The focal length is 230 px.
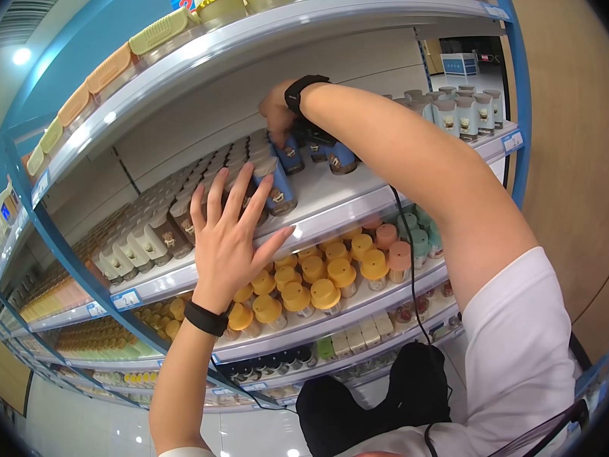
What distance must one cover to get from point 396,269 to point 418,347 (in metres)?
0.66

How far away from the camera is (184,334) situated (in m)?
0.26

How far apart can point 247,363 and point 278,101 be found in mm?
714

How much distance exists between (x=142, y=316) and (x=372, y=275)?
69.7cm

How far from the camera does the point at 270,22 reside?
0.565ft

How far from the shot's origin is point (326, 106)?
220mm

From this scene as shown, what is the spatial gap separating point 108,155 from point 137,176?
0.13 metres

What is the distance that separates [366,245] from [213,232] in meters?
0.34

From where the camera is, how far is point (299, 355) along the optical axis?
0.65m

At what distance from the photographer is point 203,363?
0.857 feet

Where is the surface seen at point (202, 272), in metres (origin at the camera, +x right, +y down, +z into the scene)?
(-0.143, 0.064, 0.303)

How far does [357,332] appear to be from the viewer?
65.4 cm

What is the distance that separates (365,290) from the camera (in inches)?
20.62

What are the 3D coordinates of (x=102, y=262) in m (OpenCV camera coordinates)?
(-0.397, 0.076, 0.331)

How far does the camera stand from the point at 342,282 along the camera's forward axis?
48.0cm

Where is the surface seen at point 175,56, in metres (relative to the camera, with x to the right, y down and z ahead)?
(-0.140, -0.184, 0.172)

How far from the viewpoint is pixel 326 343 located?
0.66m

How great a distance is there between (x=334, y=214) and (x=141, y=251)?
1.109 ft
